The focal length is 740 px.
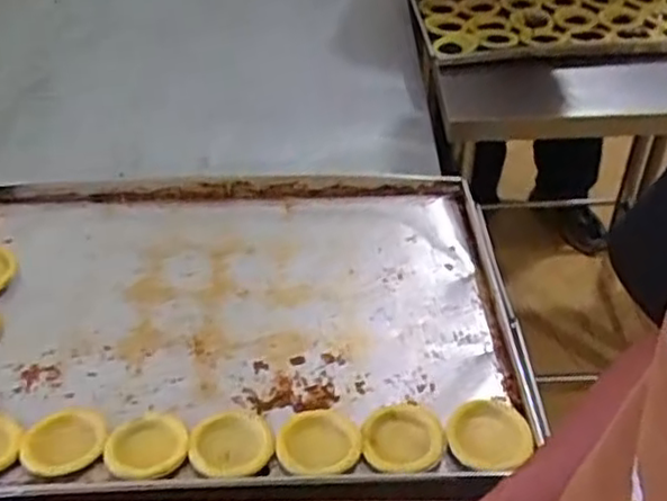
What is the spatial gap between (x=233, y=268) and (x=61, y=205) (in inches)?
9.34

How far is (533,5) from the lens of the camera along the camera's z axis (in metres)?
1.280

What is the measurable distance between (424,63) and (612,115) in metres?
0.322

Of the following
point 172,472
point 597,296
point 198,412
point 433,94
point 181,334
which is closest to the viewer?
point 172,472

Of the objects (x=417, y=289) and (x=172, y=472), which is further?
(x=417, y=289)

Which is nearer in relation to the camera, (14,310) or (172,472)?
(172,472)

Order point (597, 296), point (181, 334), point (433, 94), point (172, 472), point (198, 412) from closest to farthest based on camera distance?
point (172, 472) → point (198, 412) → point (181, 334) → point (433, 94) → point (597, 296)

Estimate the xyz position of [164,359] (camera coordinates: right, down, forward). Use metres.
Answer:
(-0.169, 0.108, 0.746)

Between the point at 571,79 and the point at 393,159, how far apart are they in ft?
0.966

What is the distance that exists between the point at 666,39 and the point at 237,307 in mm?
831

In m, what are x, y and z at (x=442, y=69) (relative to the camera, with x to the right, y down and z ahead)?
(0.172, -0.286, 1.144)

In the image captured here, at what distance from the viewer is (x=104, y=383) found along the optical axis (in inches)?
28.62

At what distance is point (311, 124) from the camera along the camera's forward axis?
1.506 meters

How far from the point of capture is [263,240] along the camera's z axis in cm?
86.6

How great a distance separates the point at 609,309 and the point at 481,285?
1122mm

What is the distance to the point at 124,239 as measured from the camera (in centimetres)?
87.8

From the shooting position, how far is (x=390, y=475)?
62.0cm

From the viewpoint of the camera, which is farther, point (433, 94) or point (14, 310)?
point (433, 94)

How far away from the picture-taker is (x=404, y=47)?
5.309 ft

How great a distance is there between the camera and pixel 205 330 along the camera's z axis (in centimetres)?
77.9

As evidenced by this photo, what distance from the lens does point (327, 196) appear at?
92.2 centimetres

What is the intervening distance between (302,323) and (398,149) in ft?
1.389

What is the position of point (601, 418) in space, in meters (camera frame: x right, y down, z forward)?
(0.187, 0.116, 0.528)
